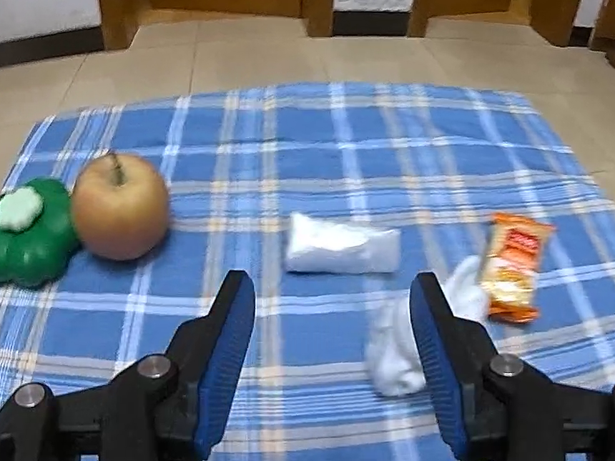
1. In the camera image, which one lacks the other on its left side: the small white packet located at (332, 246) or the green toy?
the green toy
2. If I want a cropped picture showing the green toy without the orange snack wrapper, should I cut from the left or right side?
right
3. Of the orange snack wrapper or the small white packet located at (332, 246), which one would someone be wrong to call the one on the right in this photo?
the small white packet
